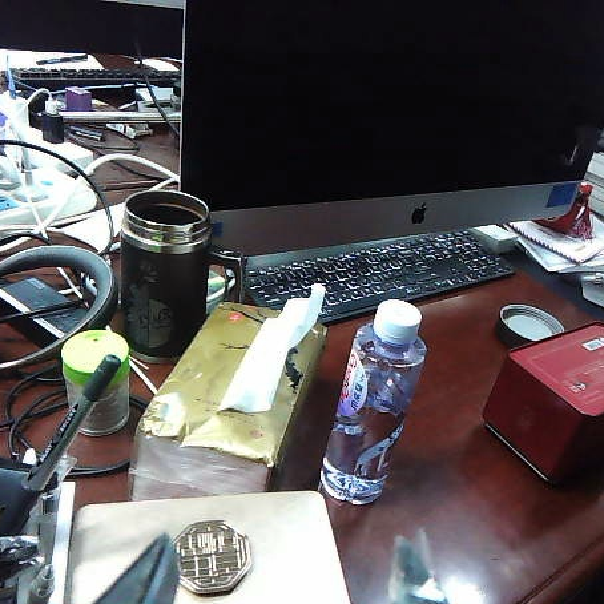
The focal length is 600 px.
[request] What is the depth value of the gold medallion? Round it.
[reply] 34 cm.
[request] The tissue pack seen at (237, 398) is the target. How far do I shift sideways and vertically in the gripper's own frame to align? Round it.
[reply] Left: 7 cm, down: 20 cm.
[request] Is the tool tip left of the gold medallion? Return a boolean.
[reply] False
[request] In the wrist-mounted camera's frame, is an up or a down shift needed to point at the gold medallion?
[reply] Down.
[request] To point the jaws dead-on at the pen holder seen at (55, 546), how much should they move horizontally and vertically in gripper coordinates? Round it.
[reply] Left: 14 cm, down: 19 cm.
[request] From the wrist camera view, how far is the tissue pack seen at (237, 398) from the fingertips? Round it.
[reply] 35 cm.
